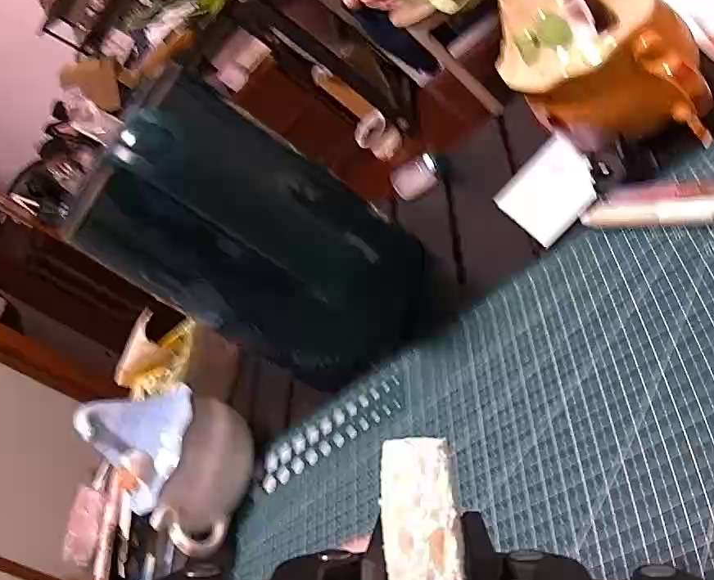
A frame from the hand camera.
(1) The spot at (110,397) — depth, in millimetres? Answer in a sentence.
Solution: Measured from the camera, the spot at (110,397) is 2076 mm away.
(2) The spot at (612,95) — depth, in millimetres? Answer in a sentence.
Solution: Measured from the camera, the spot at (612,95) is 293 mm away.
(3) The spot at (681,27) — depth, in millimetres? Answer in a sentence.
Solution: Measured from the camera, the spot at (681,27) is 280 mm away.
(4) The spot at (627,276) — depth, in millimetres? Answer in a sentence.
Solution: Measured from the camera, the spot at (627,276) is 284 mm away.
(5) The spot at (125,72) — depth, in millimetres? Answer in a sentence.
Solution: Measured from the camera, the spot at (125,72) is 2034 mm away.
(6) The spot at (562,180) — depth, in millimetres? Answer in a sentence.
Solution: Measured from the camera, the spot at (562,180) is 368 mm away.
